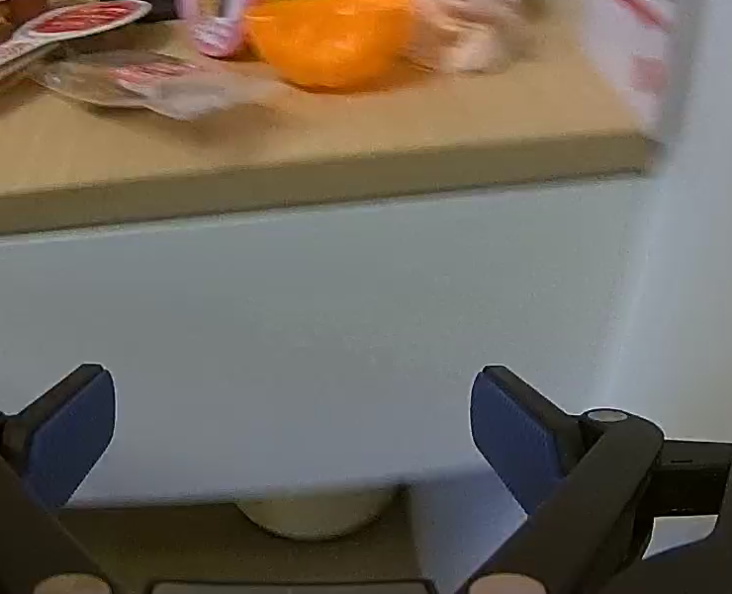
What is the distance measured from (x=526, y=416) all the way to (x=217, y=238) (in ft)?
0.541

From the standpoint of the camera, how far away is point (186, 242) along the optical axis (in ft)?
0.814

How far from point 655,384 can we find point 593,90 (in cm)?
11.9

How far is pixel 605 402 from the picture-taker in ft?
1.105

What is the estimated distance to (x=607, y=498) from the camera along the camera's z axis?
0.075 metres

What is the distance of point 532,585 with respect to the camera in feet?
0.202

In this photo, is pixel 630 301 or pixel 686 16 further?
pixel 630 301

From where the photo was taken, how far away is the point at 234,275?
260mm

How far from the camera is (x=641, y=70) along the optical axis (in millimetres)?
240

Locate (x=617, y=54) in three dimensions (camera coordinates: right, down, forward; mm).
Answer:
(98, -88, 258)

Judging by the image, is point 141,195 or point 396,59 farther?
point 396,59

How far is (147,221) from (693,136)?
0.619 feet

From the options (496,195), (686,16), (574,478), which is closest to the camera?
(574,478)

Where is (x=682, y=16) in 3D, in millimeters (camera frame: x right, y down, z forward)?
(104, -86, 209)

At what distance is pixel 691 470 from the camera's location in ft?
0.280

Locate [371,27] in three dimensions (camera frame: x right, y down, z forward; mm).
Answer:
(3, -98, 257)

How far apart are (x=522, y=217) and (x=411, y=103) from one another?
0.058 m

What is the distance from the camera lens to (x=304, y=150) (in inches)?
9.42

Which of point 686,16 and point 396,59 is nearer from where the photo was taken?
point 686,16

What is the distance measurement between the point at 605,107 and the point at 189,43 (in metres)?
0.182

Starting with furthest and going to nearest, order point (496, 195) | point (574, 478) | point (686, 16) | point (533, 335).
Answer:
point (533, 335), point (496, 195), point (686, 16), point (574, 478)

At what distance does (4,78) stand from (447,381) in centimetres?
23.7

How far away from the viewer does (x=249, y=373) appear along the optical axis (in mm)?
296
